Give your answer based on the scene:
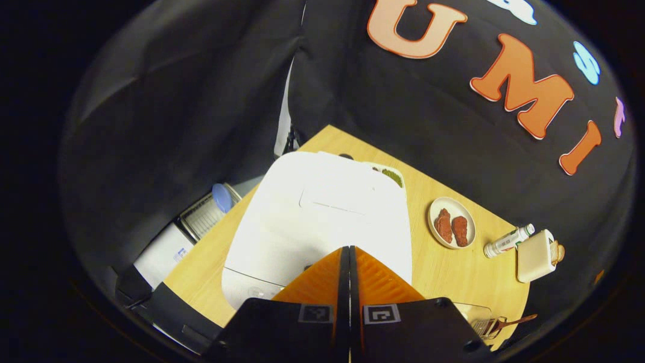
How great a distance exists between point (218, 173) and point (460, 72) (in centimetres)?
114.2

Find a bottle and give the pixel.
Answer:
(507, 241)

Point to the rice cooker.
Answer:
(323, 218)

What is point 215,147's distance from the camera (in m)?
0.743

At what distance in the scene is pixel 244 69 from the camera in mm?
565

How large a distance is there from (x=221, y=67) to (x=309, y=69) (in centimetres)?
43.1

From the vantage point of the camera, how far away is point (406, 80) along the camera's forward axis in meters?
0.546

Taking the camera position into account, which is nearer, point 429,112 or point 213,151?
point 429,112

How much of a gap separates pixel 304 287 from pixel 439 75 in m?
0.706

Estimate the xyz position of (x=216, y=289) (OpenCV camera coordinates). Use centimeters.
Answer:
(-22.9, 25.2, 29.8)

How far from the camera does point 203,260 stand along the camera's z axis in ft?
1.105

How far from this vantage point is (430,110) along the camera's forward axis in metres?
0.567

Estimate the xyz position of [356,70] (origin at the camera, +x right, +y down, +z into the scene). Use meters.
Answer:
(0.124, -0.502, 0.643)

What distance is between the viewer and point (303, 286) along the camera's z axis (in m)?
0.095

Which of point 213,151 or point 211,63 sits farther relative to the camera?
point 213,151

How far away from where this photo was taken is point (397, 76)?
0.558 m

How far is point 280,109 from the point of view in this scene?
994mm

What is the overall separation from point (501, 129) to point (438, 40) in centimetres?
40.5

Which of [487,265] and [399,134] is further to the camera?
[399,134]
